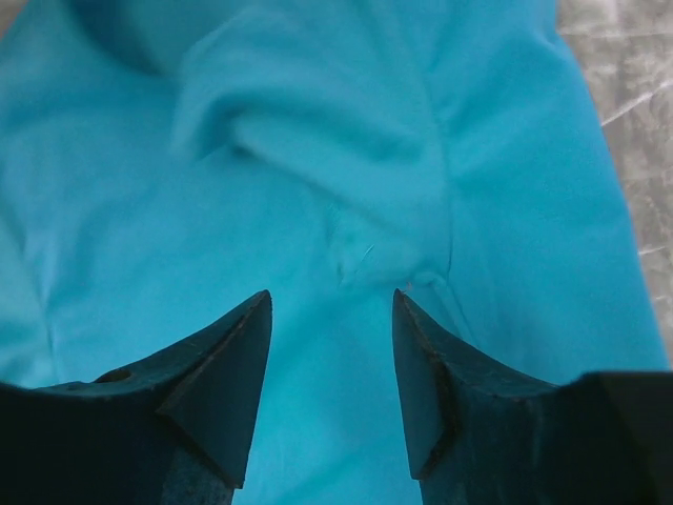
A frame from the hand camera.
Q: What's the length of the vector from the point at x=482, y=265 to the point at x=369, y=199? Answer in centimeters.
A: around 6.5 centimeters
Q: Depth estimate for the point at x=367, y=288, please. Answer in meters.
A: around 0.219 meters
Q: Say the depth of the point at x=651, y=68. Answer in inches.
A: around 7.1 inches
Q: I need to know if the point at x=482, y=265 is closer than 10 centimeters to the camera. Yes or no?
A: no
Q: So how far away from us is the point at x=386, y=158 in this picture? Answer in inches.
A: around 7.8 inches
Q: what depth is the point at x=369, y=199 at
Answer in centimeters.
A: around 20.4 centimeters
